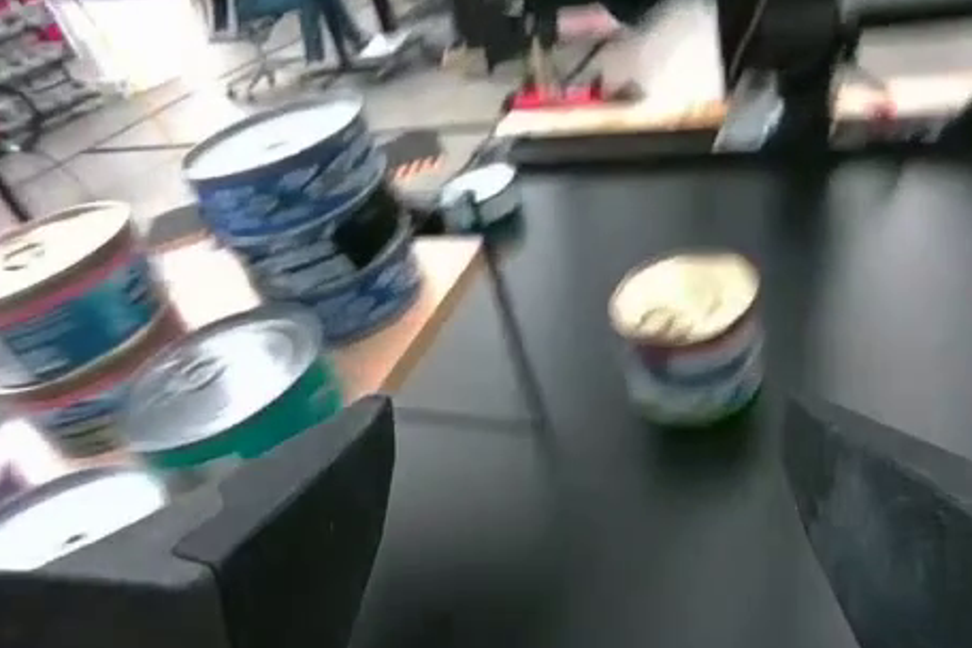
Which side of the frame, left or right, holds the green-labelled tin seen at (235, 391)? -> Left
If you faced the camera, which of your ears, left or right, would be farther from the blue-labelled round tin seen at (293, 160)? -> Left
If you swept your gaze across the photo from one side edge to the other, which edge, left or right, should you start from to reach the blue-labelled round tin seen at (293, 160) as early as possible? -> Left
